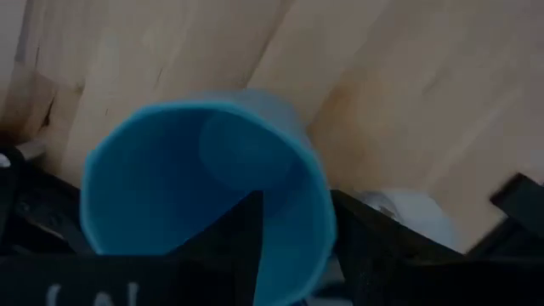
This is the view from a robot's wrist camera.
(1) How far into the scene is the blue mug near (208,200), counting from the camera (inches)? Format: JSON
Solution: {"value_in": 6.0}
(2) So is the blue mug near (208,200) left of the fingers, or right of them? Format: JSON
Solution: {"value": "left"}
